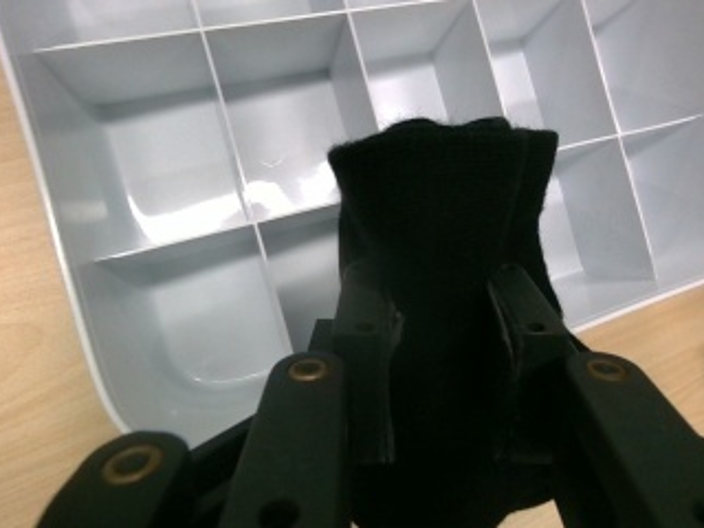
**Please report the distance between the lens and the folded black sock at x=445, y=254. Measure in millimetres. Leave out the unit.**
86

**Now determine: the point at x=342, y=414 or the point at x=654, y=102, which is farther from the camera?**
point at x=654, y=102

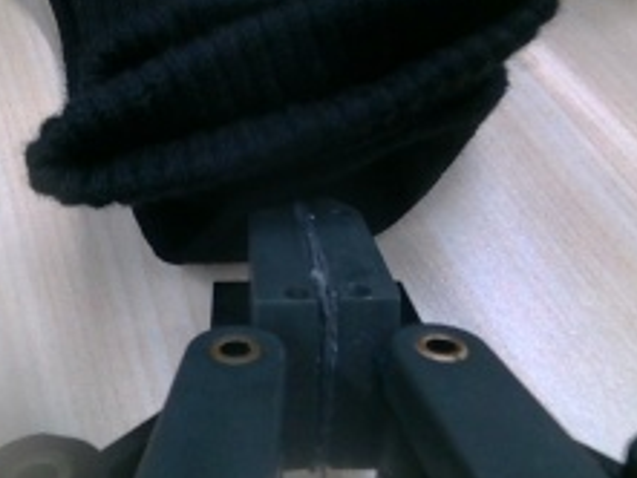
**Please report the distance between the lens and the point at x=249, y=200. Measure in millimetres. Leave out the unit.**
92

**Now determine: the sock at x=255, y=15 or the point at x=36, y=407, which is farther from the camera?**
point at x=36, y=407

